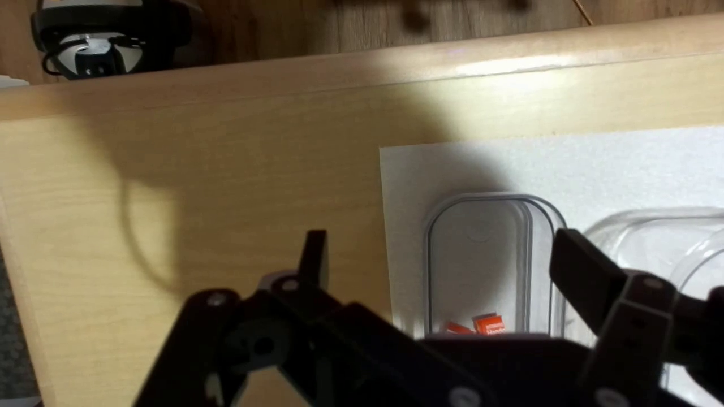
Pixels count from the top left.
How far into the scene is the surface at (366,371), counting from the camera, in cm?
The depth is 8.1 cm.
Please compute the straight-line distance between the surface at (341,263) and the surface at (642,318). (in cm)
It's about 22.5 cm.
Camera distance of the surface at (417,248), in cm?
The camera is 29.4 cm from the surface at (417,248).
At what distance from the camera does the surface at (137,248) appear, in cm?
31.5 cm or so.
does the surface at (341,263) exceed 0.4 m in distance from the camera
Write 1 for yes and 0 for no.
0
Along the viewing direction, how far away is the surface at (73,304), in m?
Around 0.330 m.
